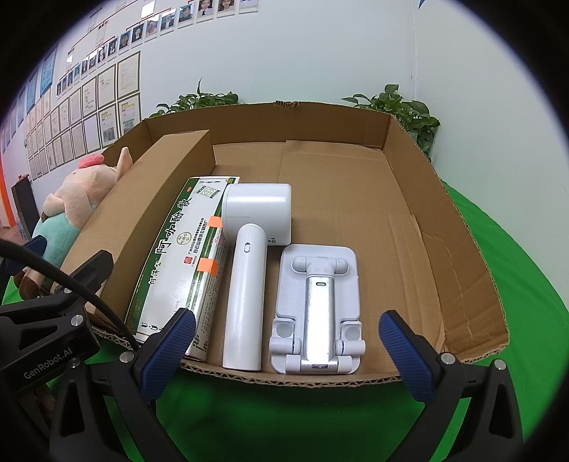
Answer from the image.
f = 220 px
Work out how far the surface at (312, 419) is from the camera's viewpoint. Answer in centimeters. 11.6 centimeters
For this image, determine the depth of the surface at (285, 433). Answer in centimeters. 10.9 centimeters
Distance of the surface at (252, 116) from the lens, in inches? 12.0 inches
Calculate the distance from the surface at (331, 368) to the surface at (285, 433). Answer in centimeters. 6.0 centimeters
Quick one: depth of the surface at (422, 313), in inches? 6.4 inches
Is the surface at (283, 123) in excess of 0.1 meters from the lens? yes
